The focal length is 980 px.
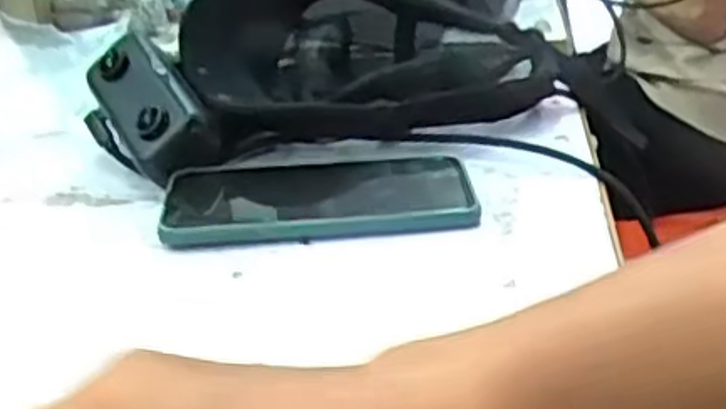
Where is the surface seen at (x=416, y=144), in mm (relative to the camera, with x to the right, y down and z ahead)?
(31, -35, 571)

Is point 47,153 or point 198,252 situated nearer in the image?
point 198,252

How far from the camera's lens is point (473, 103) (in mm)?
585

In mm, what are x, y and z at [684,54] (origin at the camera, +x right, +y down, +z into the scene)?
(363, -169, 1109)

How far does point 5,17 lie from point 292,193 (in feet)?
1.05

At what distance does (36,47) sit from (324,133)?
275 mm

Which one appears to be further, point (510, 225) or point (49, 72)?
point (49, 72)

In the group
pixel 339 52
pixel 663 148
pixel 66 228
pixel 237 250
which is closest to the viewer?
pixel 237 250

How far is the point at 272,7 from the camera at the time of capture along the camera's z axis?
0.64m

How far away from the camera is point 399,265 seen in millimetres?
484

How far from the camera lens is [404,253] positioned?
484 millimetres

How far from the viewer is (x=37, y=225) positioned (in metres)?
0.53

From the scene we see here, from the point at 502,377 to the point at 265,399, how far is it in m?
0.06

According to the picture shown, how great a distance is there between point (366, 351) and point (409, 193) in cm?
8.2

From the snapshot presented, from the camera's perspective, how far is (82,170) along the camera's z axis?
572 mm

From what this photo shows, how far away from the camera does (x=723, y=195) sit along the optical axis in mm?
1145

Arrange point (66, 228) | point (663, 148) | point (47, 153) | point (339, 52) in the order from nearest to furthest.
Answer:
point (66, 228), point (47, 153), point (339, 52), point (663, 148)

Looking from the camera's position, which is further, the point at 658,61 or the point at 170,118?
the point at 658,61

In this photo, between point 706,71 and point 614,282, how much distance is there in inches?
34.62

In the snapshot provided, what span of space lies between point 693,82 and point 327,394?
0.96 m

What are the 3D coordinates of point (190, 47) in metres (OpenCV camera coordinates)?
(-0.104, -0.095, 0.594)

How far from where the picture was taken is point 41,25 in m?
0.73

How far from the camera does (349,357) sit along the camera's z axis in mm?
485
